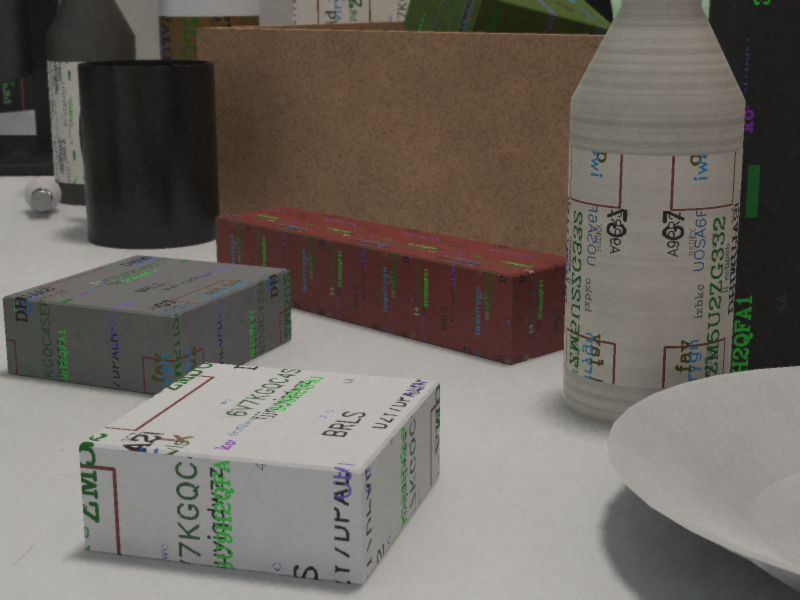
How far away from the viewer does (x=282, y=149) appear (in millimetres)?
797

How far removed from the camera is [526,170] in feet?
2.280

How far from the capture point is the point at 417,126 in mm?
732

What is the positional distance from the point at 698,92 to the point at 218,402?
17.8cm

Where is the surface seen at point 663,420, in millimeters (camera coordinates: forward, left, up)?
(380, -77, -35)

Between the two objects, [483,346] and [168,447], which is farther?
[483,346]

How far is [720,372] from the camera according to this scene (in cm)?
43.6

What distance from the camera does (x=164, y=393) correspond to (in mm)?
373

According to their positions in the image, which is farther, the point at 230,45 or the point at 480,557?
the point at 230,45

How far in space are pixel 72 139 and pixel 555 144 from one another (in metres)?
0.363

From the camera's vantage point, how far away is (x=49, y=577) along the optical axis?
12.80 inches

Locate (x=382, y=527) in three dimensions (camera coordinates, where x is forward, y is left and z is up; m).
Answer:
(0.333, 0.004, -0.058)

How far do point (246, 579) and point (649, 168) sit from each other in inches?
7.24

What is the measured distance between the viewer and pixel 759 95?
46.6 centimetres

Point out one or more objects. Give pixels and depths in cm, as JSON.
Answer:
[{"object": "box", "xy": [264, 471], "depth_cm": 31.9}]

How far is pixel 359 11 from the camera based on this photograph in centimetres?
113.5

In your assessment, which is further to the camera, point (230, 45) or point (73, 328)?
point (230, 45)

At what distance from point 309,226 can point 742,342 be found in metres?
0.212
